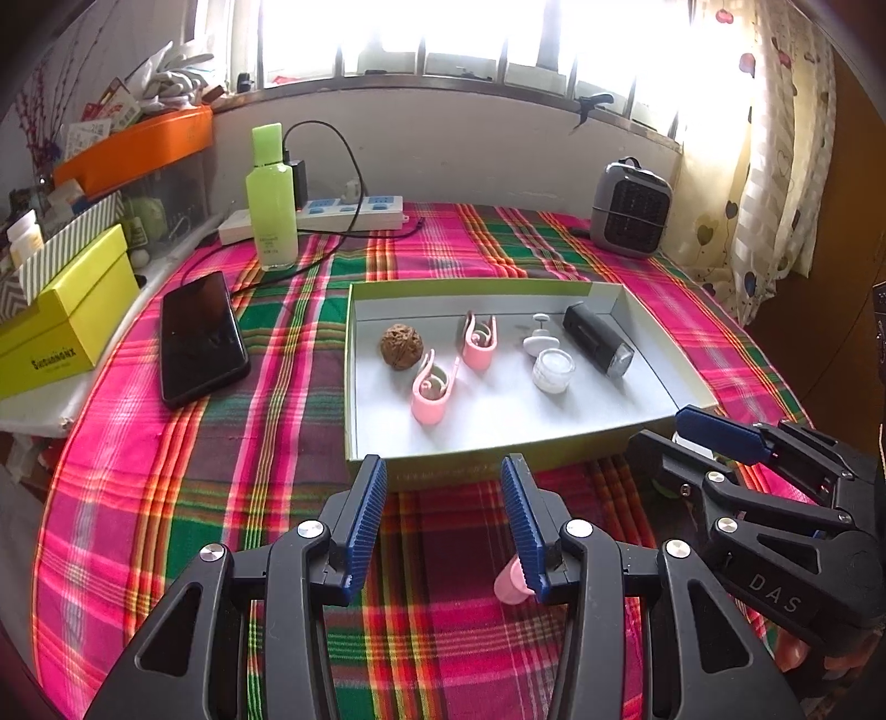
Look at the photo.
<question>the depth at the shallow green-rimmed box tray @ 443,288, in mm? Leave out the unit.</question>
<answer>251</answer>
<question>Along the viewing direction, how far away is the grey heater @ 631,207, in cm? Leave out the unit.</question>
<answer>37.2</answer>
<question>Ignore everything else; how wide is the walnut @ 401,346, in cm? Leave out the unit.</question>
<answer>2.8</answer>
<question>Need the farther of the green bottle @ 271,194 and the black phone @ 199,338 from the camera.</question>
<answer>green bottle</answer>
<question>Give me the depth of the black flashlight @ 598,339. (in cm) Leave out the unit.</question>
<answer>23.5</answer>
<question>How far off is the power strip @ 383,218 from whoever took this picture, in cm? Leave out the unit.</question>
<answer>38.6</answer>
